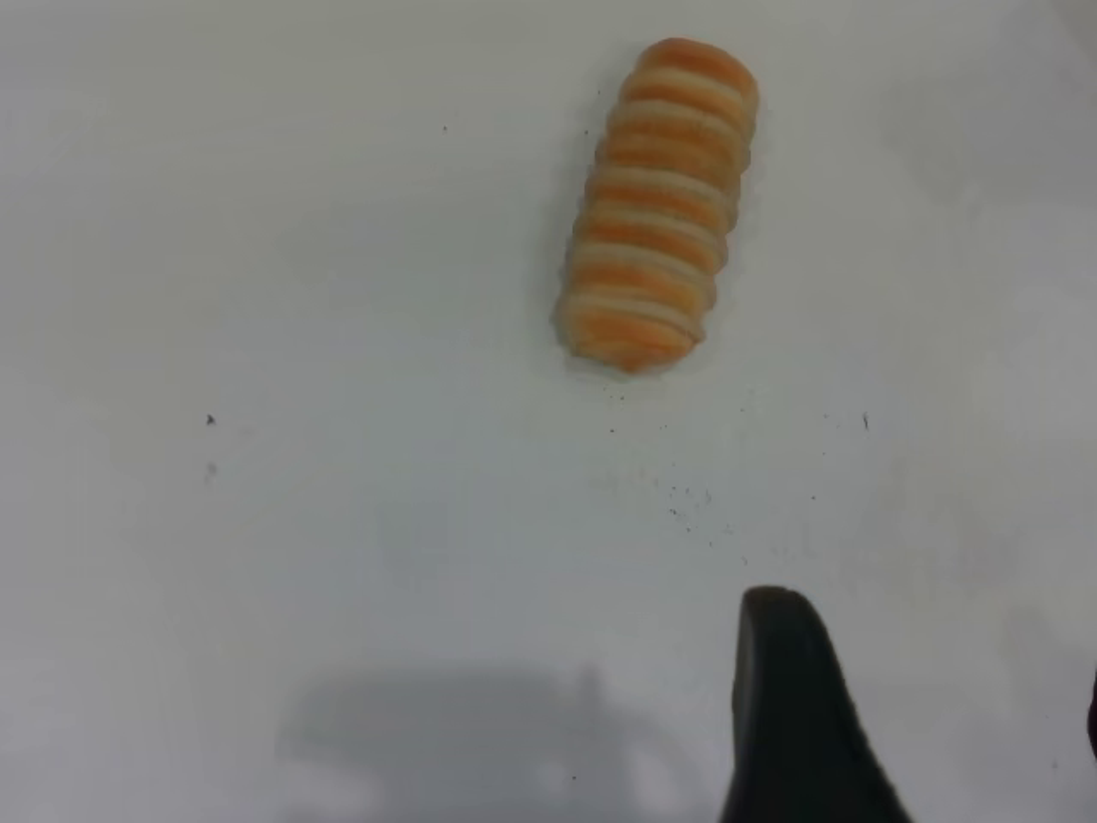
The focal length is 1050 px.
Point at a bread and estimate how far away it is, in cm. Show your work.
Position in the image: (660, 210)
Opposite edges: (615, 366), (707, 45)
Apparent span = √((707 − 615)² + (366 − 45)²) = 334 px
Real span ≈ 14.5 cm
Depth = focal length × real span / apparent span = 1050 × 14.5 / 334 = 45.6 cm
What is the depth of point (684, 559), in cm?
42.8
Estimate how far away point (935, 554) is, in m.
0.43
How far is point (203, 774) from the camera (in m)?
0.40
